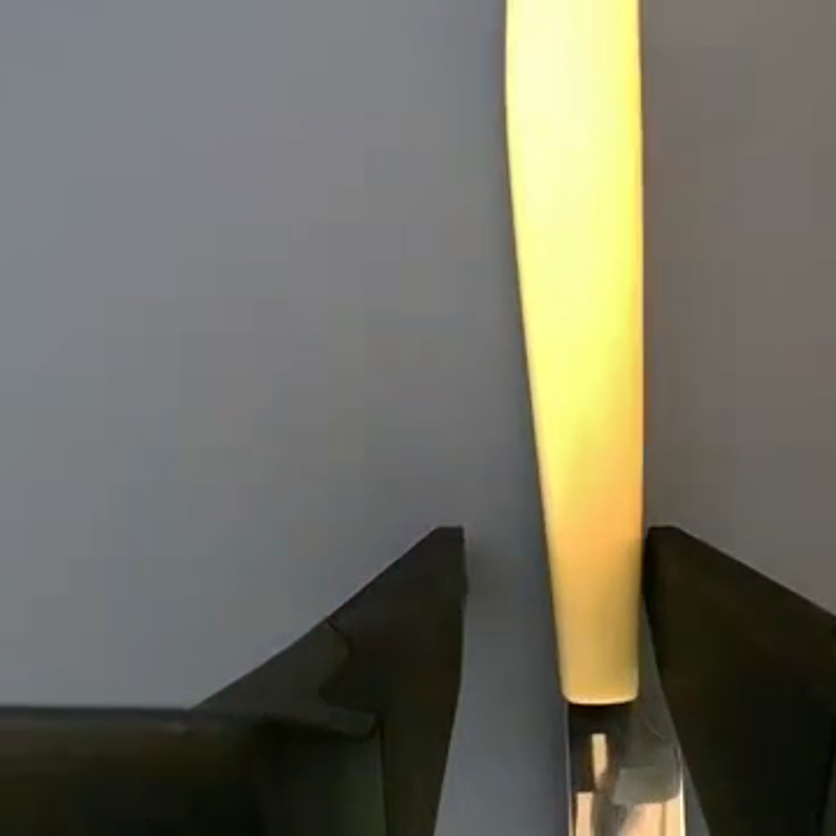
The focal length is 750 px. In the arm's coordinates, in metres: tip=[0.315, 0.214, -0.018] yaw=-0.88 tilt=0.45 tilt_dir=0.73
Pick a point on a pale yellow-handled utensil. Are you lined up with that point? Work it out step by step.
Pale yellow-handled utensil: pixel (574, 349)
Where the gripper would land: (552, 557)
Error right in the picture ≈ 0.002 m
Error up in the picture ≈ 0.027 m
Picture right, in the arm's axes = (cos(yaw), sin(yaw)) = (cos(-0.88), sin(-0.88)) = (0.637, -0.771)
Picture up, in the arm's axes = (-sin(yaw), cos(yaw)) = (0.771, 0.637)
Move = error right × picture right + error up × picture up = 0.002 × (0.637, -0.771) + 0.027 × (0.771, 0.637) = (0.022, 0.016) m
Goal = tip + move = (0.315, 0.214) + (0.022, 0.016) = (0.337, 0.230) m
Distance to move = √(0.022² + 0.016²) = 0.027 m
Lined up (within 0.02 m)? 0.027 ≥ 0.02, so no
